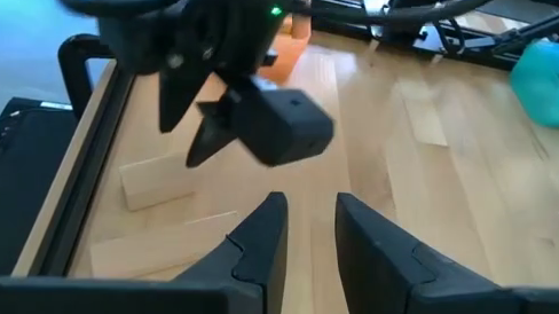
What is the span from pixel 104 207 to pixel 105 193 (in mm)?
15

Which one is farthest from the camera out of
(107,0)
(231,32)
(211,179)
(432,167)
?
(432,167)

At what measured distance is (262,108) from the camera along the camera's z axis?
20.9 cm

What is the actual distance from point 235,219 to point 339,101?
22.8 centimetres

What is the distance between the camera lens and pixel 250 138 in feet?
0.71

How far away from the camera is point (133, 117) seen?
15.33 inches

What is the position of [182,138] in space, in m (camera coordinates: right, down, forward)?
(-0.102, -0.020, 0.389)

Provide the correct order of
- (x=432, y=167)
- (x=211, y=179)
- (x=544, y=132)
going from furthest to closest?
(x=544, y=132), (x=432, y=167), (x=211, y=179)

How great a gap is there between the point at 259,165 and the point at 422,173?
0.644 feet

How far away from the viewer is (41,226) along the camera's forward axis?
287 millimetres

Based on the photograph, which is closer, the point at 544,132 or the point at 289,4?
the point at 289,4

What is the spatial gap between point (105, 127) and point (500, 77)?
2.017 feet

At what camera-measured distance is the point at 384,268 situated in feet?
0.23

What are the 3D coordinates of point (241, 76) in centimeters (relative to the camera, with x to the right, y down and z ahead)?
(-2.5, -5.3, 24.0)

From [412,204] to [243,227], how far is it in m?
0.36

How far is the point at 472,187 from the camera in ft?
1.46

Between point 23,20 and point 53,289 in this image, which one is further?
point 23,20

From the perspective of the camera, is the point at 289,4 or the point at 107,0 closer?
the point at 107,0

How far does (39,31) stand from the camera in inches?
64.84

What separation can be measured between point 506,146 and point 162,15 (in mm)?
497

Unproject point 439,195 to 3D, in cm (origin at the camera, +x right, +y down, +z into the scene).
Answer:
(18.2, 4.3, 42.4)

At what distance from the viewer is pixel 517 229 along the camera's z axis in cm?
41.9

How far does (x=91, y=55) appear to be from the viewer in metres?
0.40
